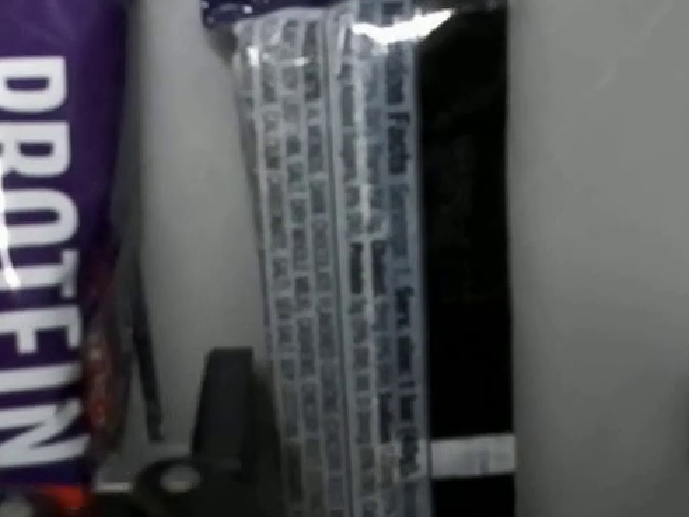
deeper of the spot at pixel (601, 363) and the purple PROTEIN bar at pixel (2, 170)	The spot at pixel (601, 363)
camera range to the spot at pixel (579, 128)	162 millimetres
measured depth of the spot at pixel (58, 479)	149 millimetres
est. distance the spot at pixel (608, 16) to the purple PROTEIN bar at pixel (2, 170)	92 millimetres
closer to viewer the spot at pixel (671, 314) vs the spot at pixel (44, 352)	The spot at pixel (44, 352)
